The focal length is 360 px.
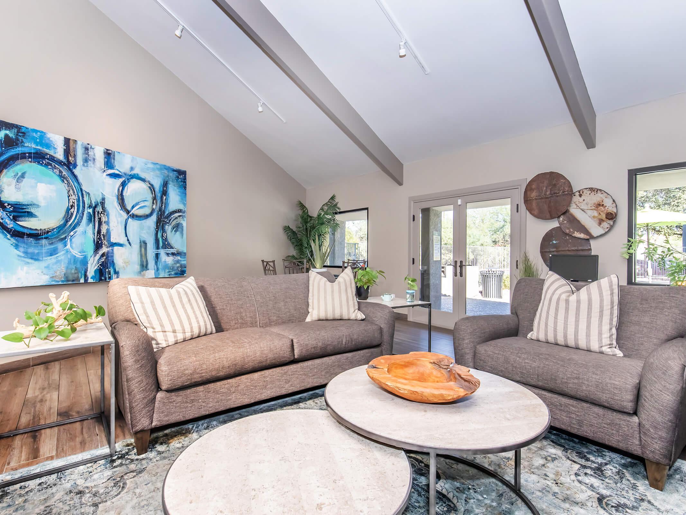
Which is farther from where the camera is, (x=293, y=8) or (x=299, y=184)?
(x=299, y=184)

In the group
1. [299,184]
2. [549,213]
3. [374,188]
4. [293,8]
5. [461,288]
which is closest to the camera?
[293,8]

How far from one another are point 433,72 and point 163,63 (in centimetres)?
345

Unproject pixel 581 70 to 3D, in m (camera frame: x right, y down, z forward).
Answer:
(2.19, -1.71, 3.32)

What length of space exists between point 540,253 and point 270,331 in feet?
10.6

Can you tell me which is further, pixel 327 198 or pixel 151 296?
pixel 327 198

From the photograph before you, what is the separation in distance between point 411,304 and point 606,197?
226 cm

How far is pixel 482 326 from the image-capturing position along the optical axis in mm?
2526

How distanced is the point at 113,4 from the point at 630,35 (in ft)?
16.2

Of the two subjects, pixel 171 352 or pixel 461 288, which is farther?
pixel 461 288

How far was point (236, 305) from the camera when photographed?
281 centimetres

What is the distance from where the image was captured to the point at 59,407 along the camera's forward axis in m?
2.45

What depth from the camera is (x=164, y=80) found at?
474 centimetres

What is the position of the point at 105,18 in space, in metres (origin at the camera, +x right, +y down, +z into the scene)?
(-2.62, -2.64, 4.01)

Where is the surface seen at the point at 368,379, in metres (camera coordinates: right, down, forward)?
(0.12, 0.57, 1.69)

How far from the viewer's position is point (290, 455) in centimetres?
113

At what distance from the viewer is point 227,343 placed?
2242 millimetres

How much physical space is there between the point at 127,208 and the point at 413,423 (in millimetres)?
4161

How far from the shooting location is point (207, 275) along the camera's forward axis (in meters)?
5.38

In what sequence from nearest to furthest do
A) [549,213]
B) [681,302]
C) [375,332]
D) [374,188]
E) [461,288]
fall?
[681,302] → [375,332] → [549,213] → [461,288] → [374,188]

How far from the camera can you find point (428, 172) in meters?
5.31

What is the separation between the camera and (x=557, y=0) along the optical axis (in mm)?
2795

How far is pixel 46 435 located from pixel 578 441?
2985 mm
